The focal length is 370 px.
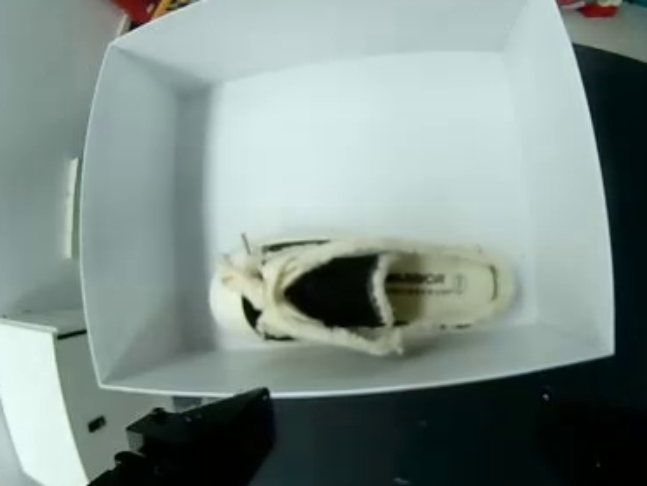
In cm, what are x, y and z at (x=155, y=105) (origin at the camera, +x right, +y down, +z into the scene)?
(-18.7, -14.7, 34.9)

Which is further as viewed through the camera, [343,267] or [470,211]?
[470,211]

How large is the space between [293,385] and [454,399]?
0.183 m

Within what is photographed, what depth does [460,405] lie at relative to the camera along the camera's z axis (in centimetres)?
31.4

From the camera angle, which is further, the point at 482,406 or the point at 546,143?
the point at 482,406

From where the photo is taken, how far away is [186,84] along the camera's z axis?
1.231 feet

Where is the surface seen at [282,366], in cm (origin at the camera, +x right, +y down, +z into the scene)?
(-3.5, 9.6, 27.9)

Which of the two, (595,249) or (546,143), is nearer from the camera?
(595,249)

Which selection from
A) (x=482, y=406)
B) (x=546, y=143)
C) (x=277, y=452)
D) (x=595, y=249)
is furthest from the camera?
(x=277, y=452)

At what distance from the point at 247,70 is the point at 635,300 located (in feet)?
1.602

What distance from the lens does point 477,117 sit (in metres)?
0.326

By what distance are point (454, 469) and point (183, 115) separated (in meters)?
0.491

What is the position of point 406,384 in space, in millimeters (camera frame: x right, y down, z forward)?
(46, 82, 198)

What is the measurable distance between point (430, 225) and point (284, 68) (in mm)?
231

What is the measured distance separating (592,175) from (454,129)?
166 mm

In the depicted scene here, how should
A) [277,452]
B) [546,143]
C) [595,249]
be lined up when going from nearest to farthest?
[595,249] < [546,143] < [277,452]

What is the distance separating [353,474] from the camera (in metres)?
0.332

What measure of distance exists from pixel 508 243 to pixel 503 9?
0.222 m

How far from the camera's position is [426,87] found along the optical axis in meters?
0.338

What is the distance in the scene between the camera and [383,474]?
1.067 feet

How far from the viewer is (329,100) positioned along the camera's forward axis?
0.358 m

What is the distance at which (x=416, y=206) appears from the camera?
334 millimetres

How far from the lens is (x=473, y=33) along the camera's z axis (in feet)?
0.974
